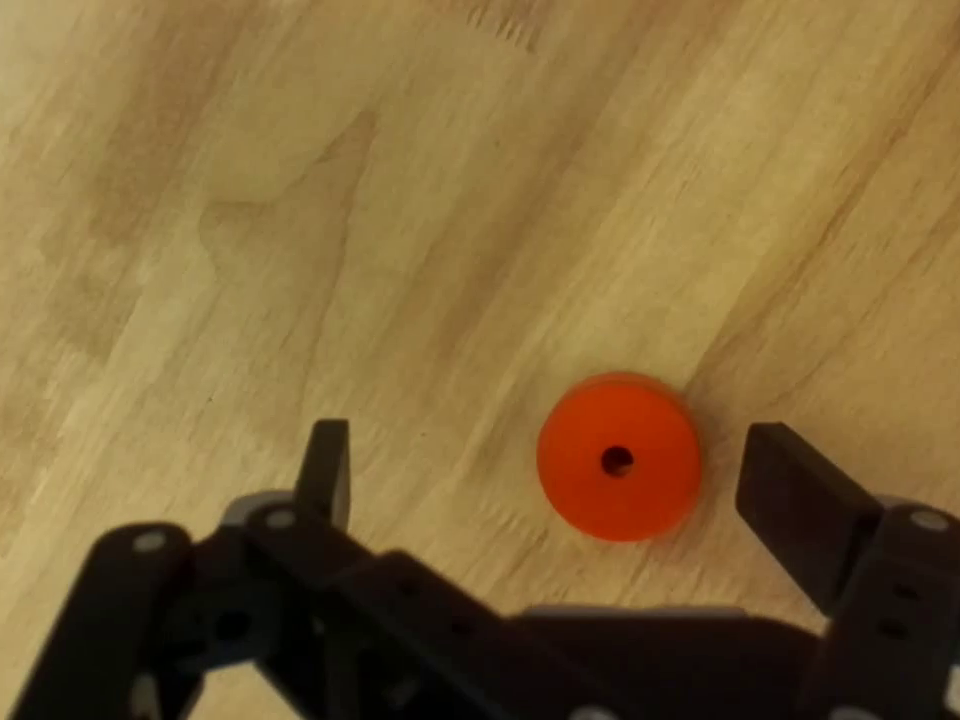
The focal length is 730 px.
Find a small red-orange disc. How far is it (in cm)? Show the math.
Location: (619, 453)
Edge pixels: (619, 373), (619, 540)
Span in the image = 540 - 373 = 167 px
Real span ≈ 3.9 cm
Distance = focal length · real span / span in the image = 730 · 3.9 / 167 = 17.0 cm
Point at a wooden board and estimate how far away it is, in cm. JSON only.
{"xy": [206, 221], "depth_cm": 22.5}
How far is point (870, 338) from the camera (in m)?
0.17
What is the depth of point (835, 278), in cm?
17.4
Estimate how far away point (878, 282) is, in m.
0.17
